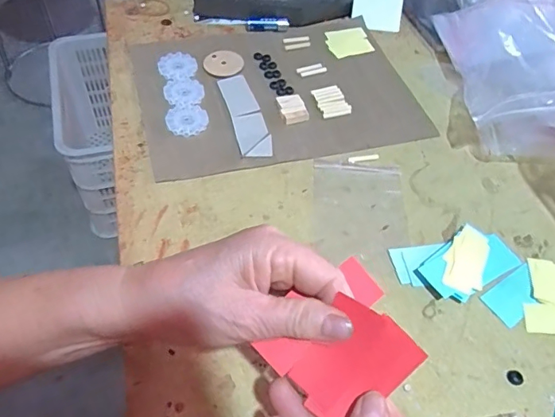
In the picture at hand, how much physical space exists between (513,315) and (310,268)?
0.199 metres

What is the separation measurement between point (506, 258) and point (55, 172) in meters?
1.272

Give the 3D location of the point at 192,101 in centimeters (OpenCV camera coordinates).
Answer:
(-8.5, -10.6, 47.5)

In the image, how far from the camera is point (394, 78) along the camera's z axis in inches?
20.72

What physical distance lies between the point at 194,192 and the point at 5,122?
1.317m

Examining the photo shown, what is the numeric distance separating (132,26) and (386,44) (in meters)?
0.299

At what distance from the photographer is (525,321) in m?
0.361

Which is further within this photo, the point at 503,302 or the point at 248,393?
the point at 503,302

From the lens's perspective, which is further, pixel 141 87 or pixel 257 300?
pixel 141 87

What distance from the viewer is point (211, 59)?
1.707 feet

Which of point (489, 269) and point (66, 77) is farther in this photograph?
point (66, 77)

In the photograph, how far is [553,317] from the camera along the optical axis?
14.19 inches

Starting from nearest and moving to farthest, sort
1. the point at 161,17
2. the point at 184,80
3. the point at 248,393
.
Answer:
the point at 248,393, the point at 184,80, the point at 161,17

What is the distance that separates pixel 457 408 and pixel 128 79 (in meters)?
0.421

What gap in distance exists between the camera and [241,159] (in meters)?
0.435

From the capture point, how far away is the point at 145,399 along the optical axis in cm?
30.4

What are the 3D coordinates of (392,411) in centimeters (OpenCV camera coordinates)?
(5.9, 10.4, 24.7)

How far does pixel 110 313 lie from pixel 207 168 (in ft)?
0.655

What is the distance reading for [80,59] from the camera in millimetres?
1195

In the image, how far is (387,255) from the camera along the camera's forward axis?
1.271 ft

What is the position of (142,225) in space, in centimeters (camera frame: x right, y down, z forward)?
(-10.8, 1.4, 38.3)

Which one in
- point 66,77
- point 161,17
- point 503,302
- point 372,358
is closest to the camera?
point 372,358

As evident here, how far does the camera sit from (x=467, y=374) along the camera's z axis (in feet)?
1.096
